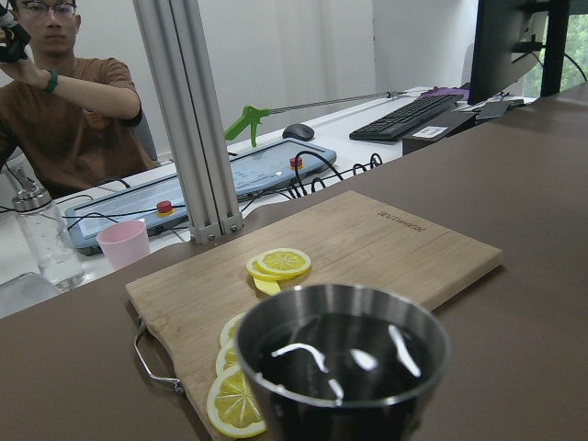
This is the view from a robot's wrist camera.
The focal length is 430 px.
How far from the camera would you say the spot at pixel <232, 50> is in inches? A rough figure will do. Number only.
100
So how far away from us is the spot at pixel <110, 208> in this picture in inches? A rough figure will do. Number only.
36
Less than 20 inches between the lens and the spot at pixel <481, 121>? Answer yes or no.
No.
